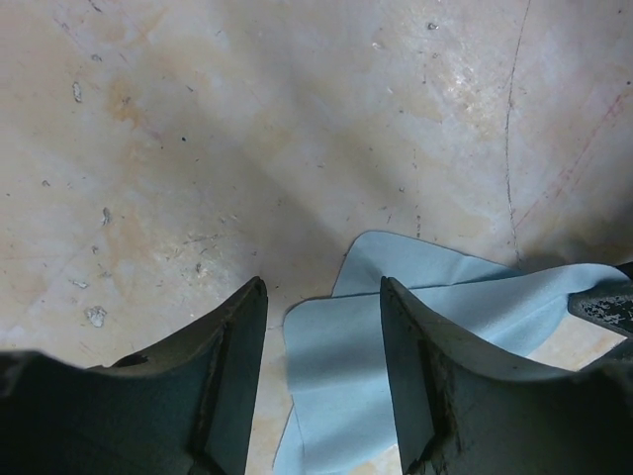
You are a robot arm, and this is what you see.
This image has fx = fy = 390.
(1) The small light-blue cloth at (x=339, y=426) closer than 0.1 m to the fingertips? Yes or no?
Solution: Yes
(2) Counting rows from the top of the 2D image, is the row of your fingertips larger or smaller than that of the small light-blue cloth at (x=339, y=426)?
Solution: Smaller
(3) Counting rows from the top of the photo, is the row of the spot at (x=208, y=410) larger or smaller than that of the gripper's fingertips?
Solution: Larger
